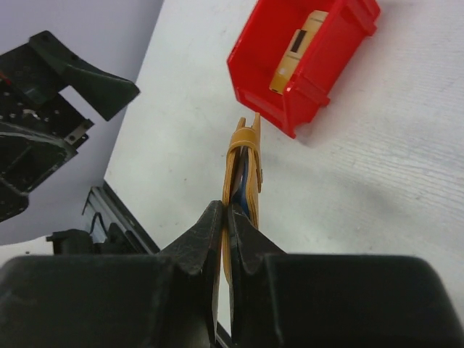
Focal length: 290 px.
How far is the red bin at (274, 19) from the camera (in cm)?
35.5
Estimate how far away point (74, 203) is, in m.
0.805
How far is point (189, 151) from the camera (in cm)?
52.3
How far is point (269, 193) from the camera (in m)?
0.384
